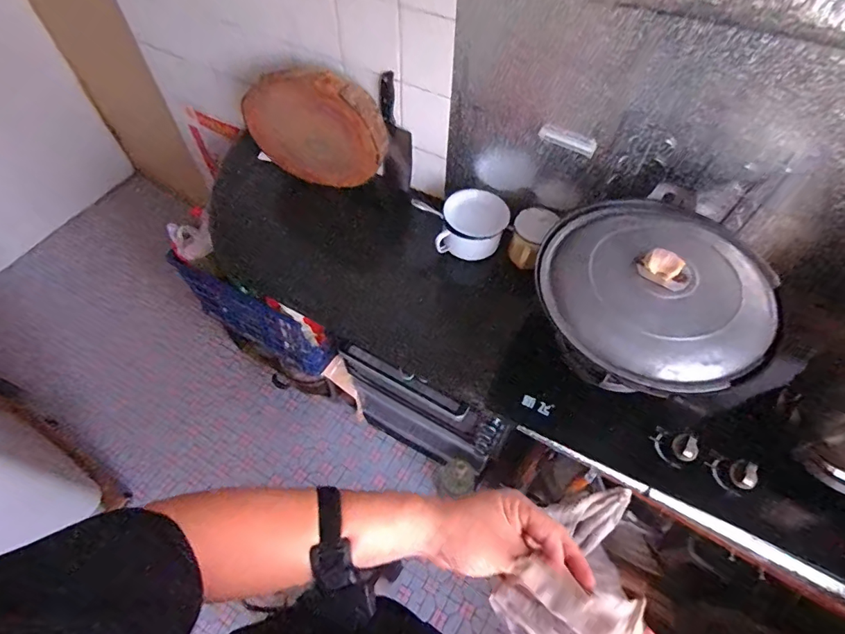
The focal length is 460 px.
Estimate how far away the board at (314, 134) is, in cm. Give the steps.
Endpoints: (245, 125), (385, 125)
Real span ≈ 32.8 cm
Span in the image = 385 - 245 = 140 px
Distance from the camera = focal length * real span / span in the image = 460 * 32.8 / 140 = 107.8 cm
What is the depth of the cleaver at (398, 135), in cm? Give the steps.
Endpoints: (392, 71), (399, 190)
Real span ≈ 27.2 cm
Span in the image = sqrt((399 - 392)^2 + (190 - 71)^2) = 119 px
Distance from the camera = focal length * real span / span in the image = 460 * 27.2 / 119 = 105.1 cm
